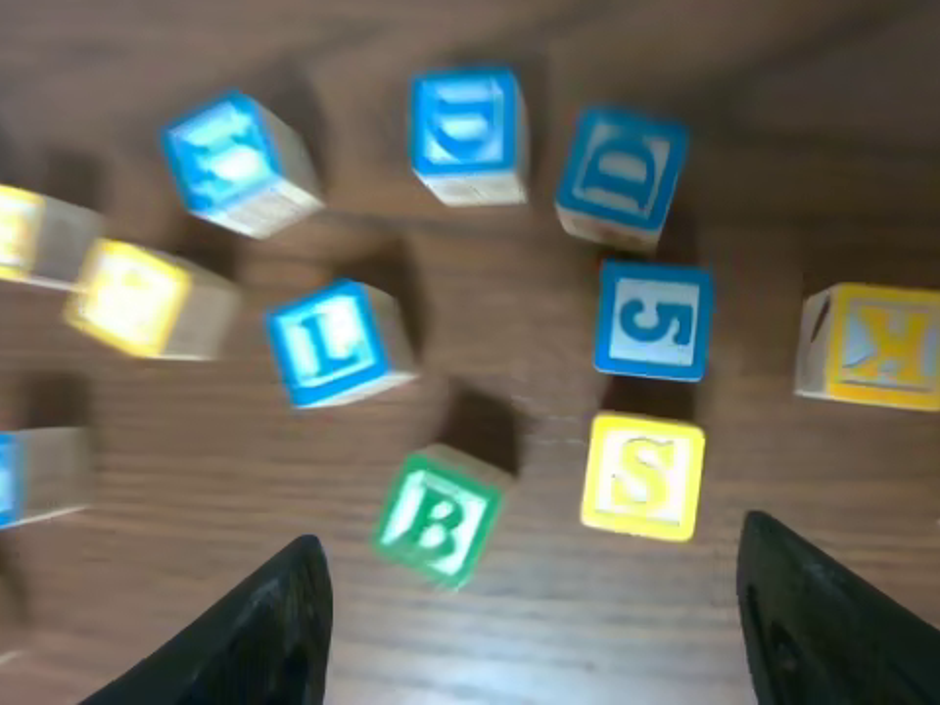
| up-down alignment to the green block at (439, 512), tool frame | down 4 cm |
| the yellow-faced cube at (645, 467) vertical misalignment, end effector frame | down 3 cm |
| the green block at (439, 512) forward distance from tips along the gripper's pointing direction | 7 cm |
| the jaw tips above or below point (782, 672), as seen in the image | above |
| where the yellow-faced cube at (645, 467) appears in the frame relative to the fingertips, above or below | above |
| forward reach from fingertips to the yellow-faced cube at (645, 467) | 7 cm |
